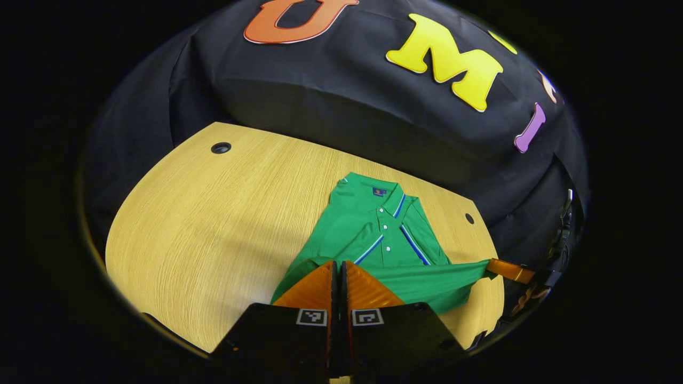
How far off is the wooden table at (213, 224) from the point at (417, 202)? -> Straight line: 44.0 centimetres.
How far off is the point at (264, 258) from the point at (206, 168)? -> Straight line: 24.5 centimetres.
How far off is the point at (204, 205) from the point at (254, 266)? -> Straight line: 14.7 centimetres.
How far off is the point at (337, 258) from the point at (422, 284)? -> Straight line: 14.1 centimetres.
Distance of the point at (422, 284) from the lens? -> Its depth is about 20.4 centimetres.
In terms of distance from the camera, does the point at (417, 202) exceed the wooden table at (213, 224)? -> Yes
